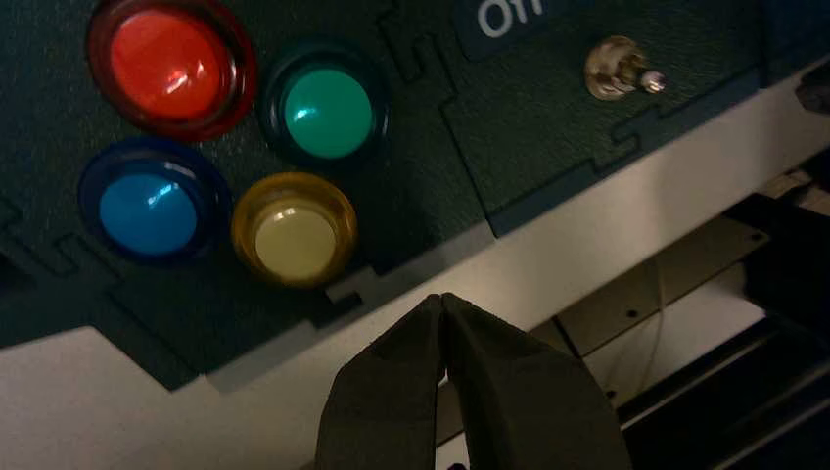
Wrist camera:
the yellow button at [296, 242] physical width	1.3 in.
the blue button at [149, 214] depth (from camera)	3.9 in.
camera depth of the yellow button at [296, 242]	4.3 in.
